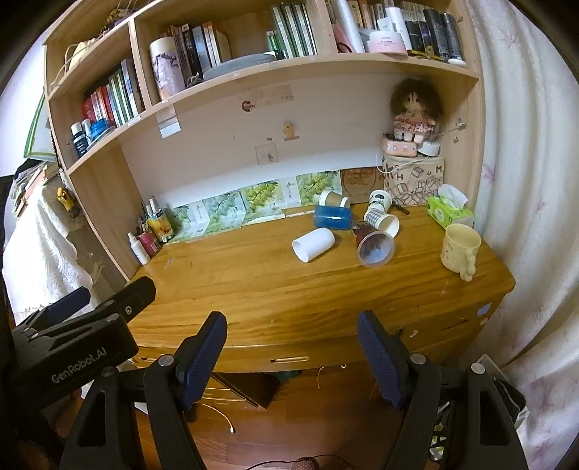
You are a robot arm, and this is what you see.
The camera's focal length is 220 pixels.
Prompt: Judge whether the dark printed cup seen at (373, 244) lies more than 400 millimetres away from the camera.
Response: yes

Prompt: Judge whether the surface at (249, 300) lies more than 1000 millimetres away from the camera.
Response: no

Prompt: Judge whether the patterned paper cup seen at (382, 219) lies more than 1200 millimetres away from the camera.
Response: no

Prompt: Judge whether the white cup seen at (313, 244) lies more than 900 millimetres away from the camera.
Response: no

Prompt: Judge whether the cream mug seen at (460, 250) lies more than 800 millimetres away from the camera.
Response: no

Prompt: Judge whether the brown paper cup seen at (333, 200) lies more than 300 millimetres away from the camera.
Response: yes

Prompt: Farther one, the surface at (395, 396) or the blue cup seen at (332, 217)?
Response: the blue cup seen at (332, 217)

